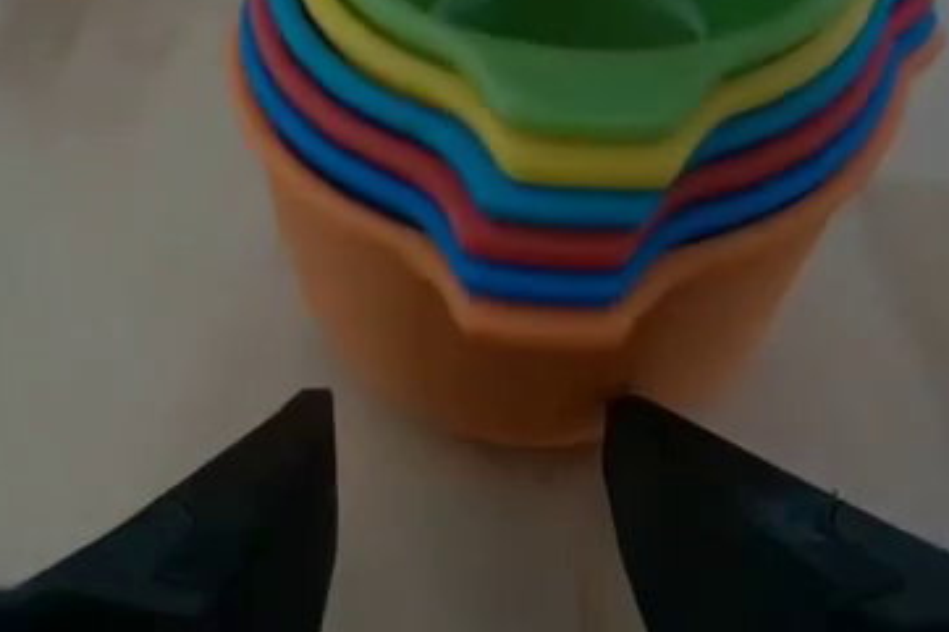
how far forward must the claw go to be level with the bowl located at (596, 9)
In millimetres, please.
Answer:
23 millimetres in the pointing direction.
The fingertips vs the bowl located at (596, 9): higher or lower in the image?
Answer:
In the image, the fingertips appear lower than the bowl located at (596, 9).
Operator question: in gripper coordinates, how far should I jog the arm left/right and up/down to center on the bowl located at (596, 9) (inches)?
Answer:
Shift 0.6 inches right and 2.1 inches up.
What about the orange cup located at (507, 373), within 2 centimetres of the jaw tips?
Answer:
Yep.
